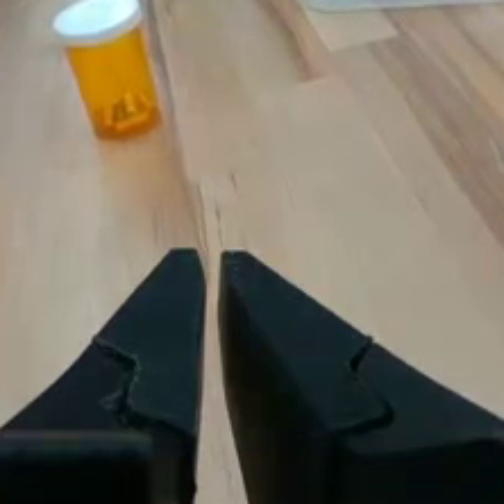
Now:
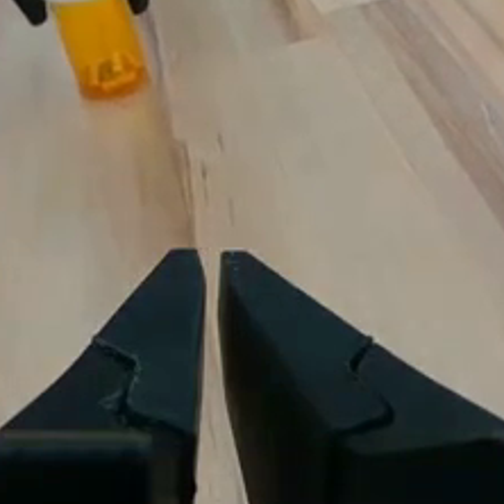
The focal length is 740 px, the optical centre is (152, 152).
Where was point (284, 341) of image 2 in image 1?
on the gripper
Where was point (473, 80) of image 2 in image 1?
[483, 118]
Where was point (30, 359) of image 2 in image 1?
hidden
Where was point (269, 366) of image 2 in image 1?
on the gripper
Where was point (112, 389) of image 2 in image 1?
on the gripper
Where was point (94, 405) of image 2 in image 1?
on the gripper
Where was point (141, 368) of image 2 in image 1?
on the gripper
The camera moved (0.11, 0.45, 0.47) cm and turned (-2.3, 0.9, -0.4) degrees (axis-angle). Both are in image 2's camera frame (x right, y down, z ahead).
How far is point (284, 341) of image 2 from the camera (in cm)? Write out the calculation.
Match in image 1: it moves with the camera, so can't triangulate
Depth ≈ 7.5 cm
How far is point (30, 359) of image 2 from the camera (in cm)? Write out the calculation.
Match in image 1: hidden, so can't triangulate
Depth ≈ 26.8 cm
